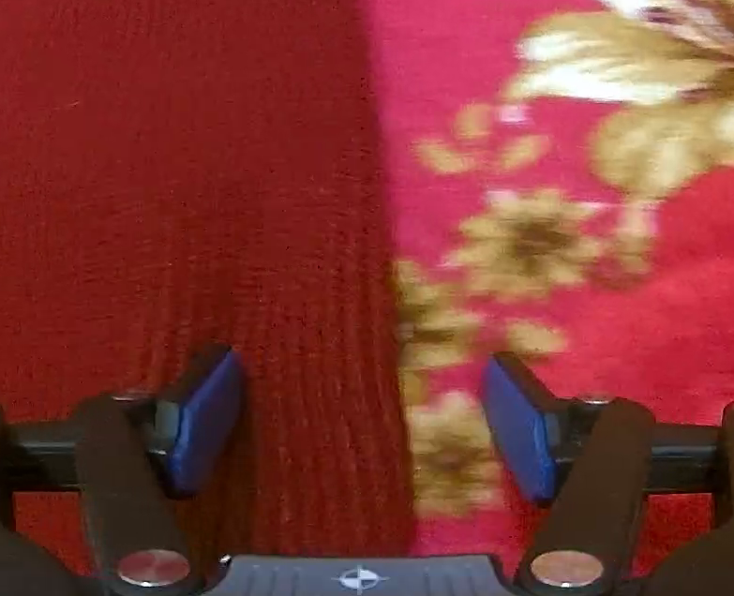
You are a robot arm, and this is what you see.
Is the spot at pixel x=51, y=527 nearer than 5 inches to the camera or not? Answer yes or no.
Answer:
No
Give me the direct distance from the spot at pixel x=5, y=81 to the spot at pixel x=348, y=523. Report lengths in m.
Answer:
approx 0.203 metres
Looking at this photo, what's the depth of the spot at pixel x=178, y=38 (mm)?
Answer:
Depth: 217 millimetres.
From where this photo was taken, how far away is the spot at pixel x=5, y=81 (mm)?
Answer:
Somewhere near 230 millimetres.
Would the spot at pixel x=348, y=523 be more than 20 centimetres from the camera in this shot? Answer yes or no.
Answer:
No
